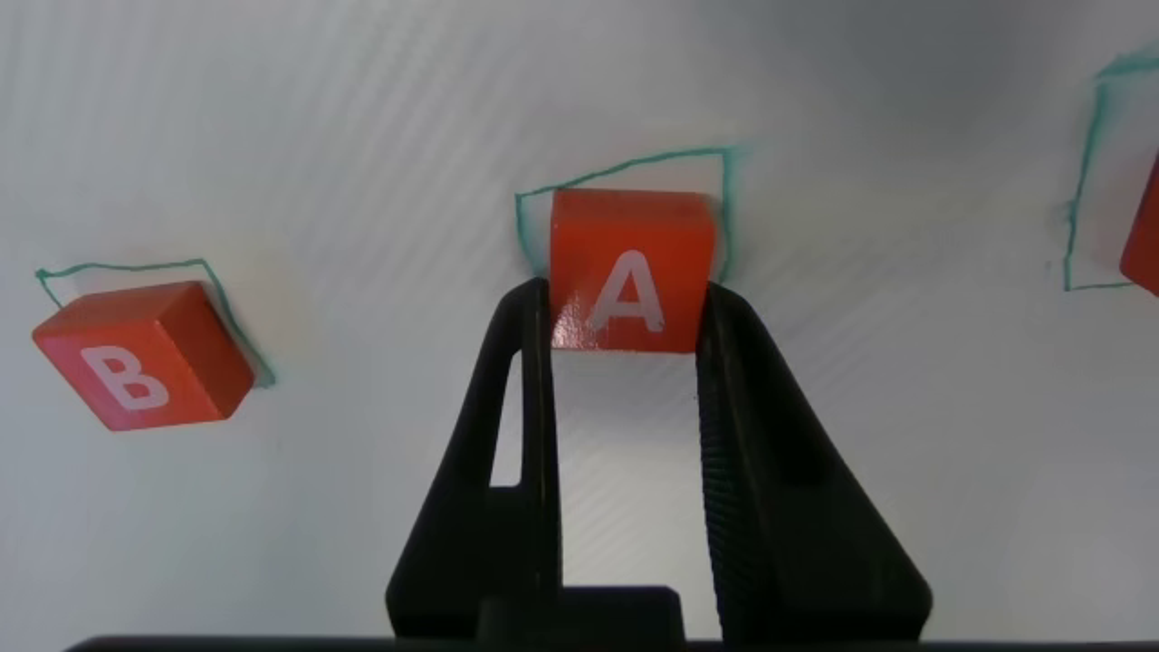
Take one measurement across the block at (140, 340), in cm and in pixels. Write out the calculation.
Actual size ≈ 3.2 cm
Edges: (134, 288), (151, 426)
Size in pixels = √((151 − 134)² + (426 − 288)²) = 139 px
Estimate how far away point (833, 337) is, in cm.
13.4
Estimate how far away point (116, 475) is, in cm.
16.6
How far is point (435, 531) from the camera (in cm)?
7.6
